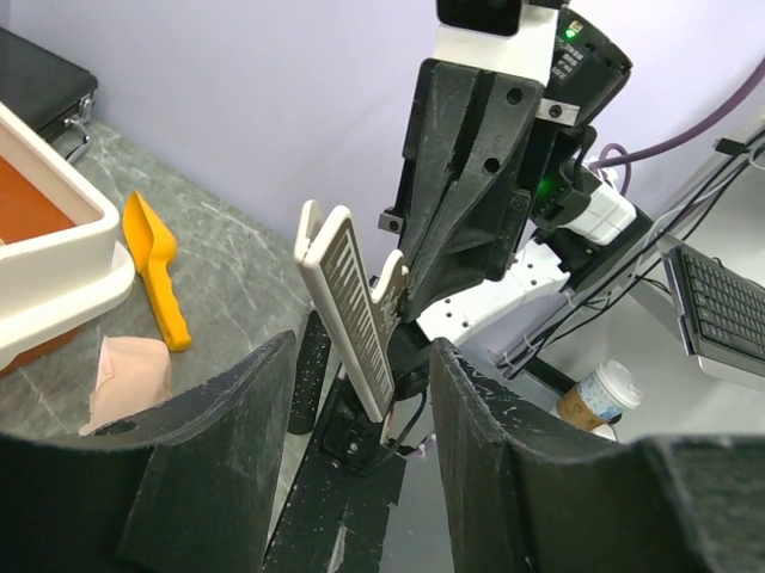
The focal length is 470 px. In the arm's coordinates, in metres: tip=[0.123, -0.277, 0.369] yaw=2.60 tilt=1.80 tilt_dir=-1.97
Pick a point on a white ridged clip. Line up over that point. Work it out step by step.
White ridged clip: at (352, 313)
Spot straight below the gripper: (360, 347)
Offset right in the picture ≈ -0.009 m
Offset up in the picture ≈ 0.000 m
Picture right, in the arm's axes = (cos(yaw), sin(yaw)) = (cos(2.60), sin(2.60)) = (-0.857, 0.516)
Picture up, in the arm's axes = (-sin(yaw), cos(yaw)) = (-0.516, -0.857)
Move = offset right * picture right + offset up * picture up = -0.009 * (-0.857, 0.516) + 0.000 * (-0.516, -0.857) = (0.008, -0.005) m
Target = tip + move = (0.123, -0.277) + (0.008, -0.005) = (0.131, -0.282) m
Length of the move = sqrt(0.008^2 + (-0.005)^2) = 0.009 m
Lined up before the move (within 0.02 m)? 0.009 < 0.02, so yes
